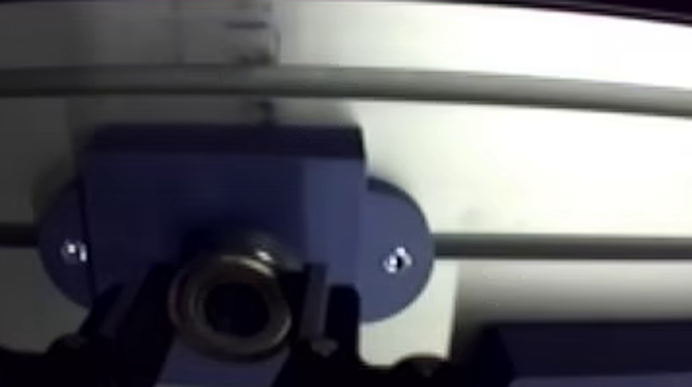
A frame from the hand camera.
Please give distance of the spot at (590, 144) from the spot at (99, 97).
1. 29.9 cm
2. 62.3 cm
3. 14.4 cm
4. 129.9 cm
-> 3. 14.4 cm
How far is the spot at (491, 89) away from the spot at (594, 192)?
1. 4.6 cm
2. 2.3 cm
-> 1. 4.6 cm
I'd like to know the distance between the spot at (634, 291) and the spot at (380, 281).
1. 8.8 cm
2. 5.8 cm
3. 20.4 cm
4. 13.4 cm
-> 1. 8.8 cm
